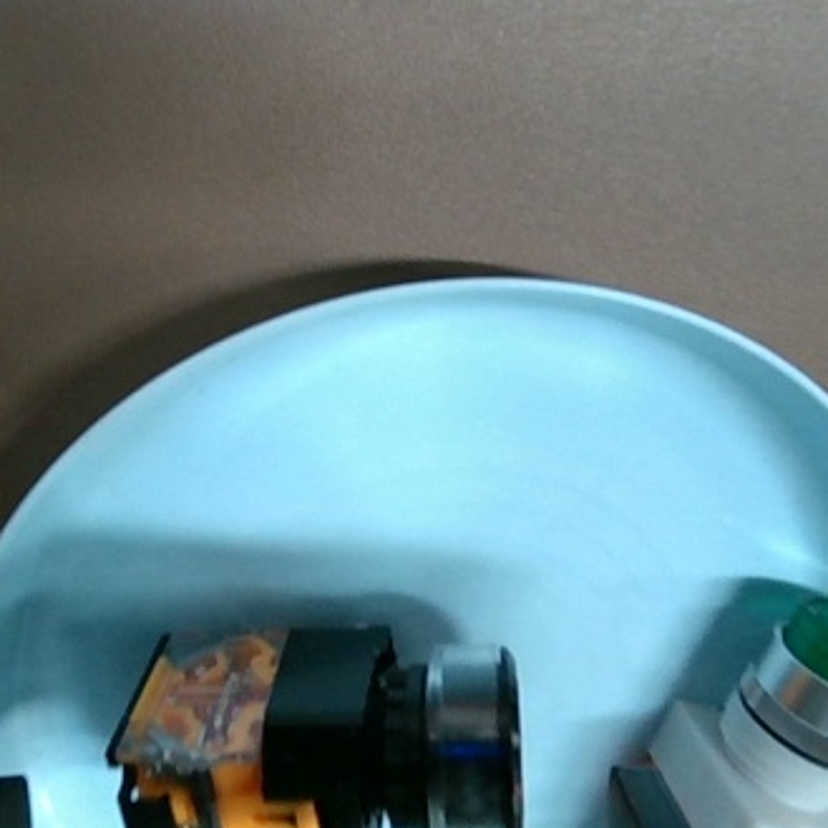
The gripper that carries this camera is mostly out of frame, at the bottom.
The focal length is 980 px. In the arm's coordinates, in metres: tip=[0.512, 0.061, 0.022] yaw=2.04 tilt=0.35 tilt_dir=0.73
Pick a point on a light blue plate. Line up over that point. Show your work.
Light blue plate: at (567, 474)
Spot straight below the gripper: (327, 792)
Offset right in the picture ~ 0.048 m
Offset up in the picture ~ 0.041 m
Picture right, in the arm's axes = (cos(yaw), sin(yaw)) = (cos(2.04), sin(2.04)) = (-0.452, 0.892)
Picture up, in the arm's axes = (-sin(yaw), cos(yaw)) = (-0.892, -0.452)
Move = offset right * picture right + offset up * picture up = 0.048 * (-0.452, 0.892) + 0.041 * (-0.892, -0.452) = (-0.058, 0.024) m
Goal = tip + move = (0.512, 0.061) + (-0.058, 0.024) = (0.454, 0.085) m
Length of the move = sqrt((-0.058)**2 + 0.024**2) = 0.063 m
Lined up to begin with (within 0.02 m)? 0.063 >= 0.02, so no
